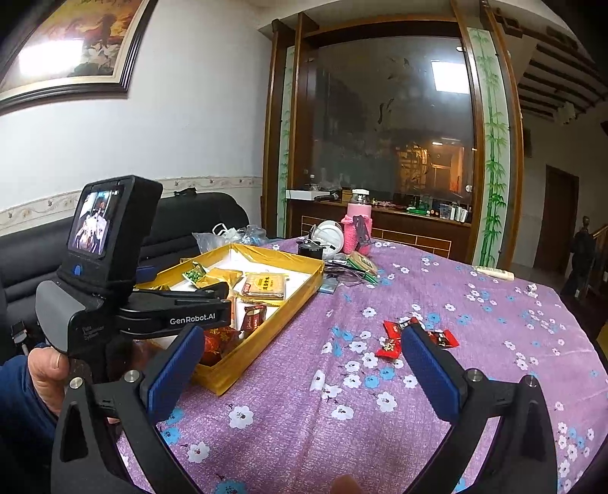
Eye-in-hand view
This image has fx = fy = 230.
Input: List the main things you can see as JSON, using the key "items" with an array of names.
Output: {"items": ["table with a flowered cloth", "shallow box", "wrapped snacks", "hand-held gripper", "sofa", "framed picture", "pink container", "large window or glass panel", "door", "person in the background"]}
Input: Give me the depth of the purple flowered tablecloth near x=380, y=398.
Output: Approx. 0.198 meters.
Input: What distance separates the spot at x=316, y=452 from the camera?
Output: Approx. 0.140 meters.
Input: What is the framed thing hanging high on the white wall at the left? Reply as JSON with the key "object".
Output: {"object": "picture"}
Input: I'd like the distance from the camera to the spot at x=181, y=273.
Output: Approx. 0.398 meters.
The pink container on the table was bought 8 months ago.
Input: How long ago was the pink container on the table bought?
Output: The pink container was bought 8 months ago.
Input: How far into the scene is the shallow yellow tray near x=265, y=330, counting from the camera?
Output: Approx. 0.257 meters.
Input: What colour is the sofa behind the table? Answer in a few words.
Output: Black.
